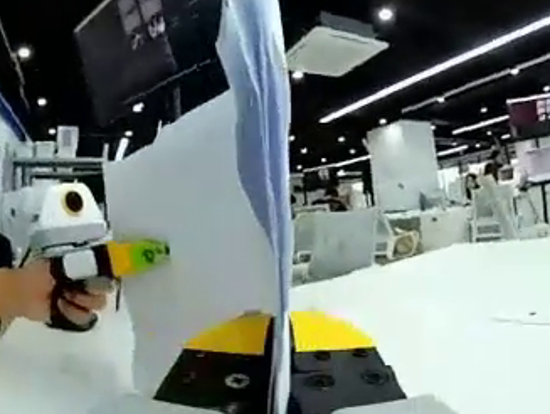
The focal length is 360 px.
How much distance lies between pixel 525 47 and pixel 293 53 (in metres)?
3.574

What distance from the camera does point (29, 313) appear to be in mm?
310

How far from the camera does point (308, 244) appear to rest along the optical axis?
3.059 metres

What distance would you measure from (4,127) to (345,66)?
4.379 meters

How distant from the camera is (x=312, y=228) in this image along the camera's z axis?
3098 millimetres

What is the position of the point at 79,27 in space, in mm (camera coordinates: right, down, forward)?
(-666, -577, 946)

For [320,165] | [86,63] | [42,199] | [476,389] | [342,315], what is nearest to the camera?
[476,389]

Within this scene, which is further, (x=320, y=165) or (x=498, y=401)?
(x=320, y=165)

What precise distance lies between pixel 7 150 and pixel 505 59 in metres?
7.347

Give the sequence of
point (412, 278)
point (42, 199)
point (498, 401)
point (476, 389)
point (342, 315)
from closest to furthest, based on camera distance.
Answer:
point (498, 401), point (476, 389), point (42, 199), point (342, 315), point (412, 278)

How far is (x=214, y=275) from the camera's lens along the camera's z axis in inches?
9.36

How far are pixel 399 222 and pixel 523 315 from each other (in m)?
3.606

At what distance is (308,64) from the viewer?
364.2cm

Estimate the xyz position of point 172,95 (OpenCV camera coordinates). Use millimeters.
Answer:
(-276, -293, 883)

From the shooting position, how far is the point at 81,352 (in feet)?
1.232

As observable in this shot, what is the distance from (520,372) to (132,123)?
18.611ft

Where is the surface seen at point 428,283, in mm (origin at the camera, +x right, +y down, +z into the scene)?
(288, 153, 621)

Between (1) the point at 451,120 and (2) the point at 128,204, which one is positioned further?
(1) the point at 451,120

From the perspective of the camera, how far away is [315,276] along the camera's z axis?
7.509ft

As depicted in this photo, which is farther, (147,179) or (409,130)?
(409,130)

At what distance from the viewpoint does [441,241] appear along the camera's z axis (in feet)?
11.230

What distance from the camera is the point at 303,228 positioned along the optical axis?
3188 mm

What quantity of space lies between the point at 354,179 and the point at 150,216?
559.3 centimetres
